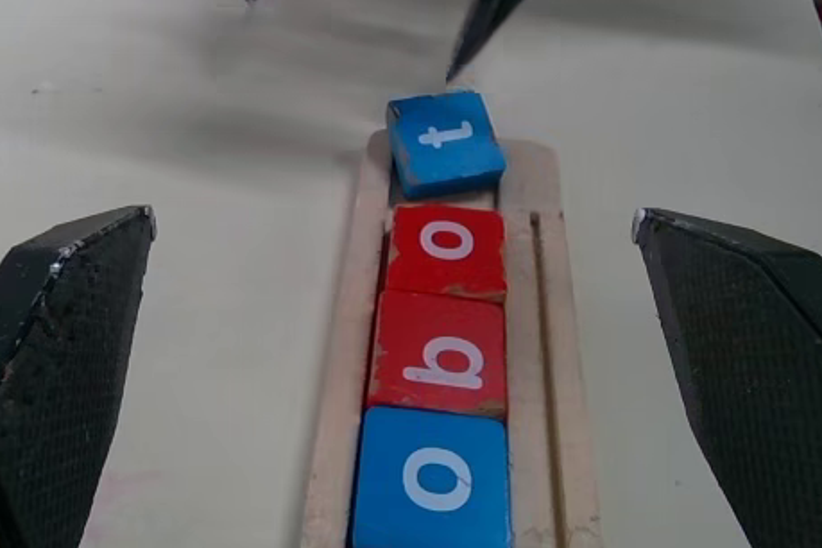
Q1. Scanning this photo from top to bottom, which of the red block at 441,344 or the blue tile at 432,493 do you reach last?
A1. The blue tile

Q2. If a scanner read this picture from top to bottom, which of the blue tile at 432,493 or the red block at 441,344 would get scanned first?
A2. The red block

